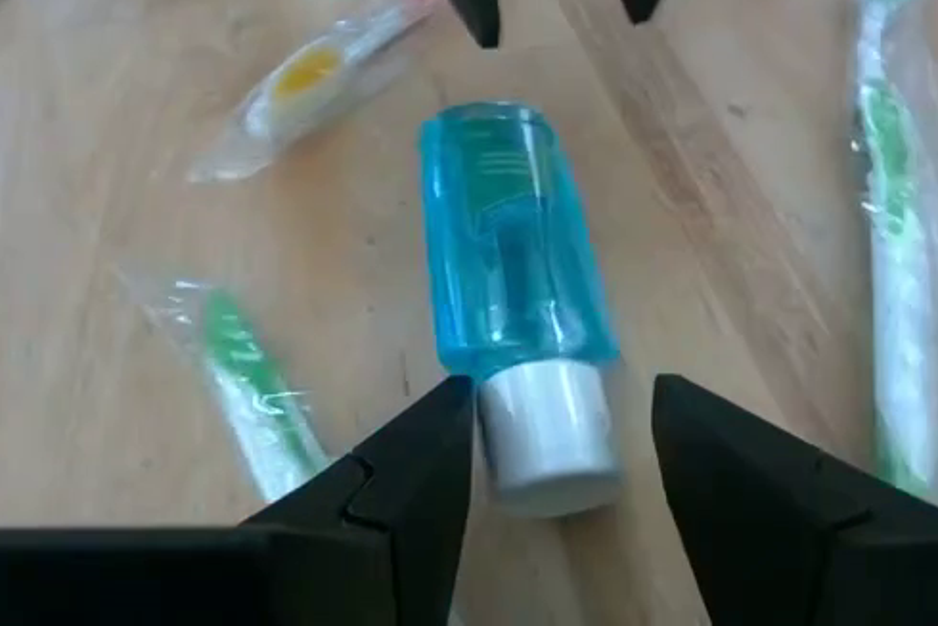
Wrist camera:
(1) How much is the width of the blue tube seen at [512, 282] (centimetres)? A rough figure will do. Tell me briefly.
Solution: The span of the blue tube seen at [512, 282] from edge to edge is 3 centimetres.
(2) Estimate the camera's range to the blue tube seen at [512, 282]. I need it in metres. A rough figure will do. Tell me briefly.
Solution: The blue tube seen at [512, 282] sits 0.12 metres from the camera.
